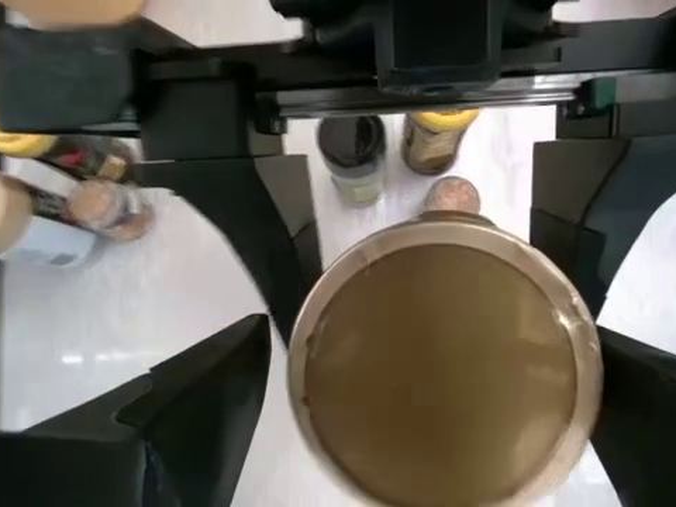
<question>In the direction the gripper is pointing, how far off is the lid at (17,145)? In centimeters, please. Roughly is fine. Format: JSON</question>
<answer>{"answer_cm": 19}</answer>
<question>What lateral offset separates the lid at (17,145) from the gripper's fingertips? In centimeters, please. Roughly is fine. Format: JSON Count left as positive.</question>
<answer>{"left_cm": 24}</answer>
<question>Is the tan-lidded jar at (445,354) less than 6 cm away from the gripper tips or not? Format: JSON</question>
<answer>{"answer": true}</answer>
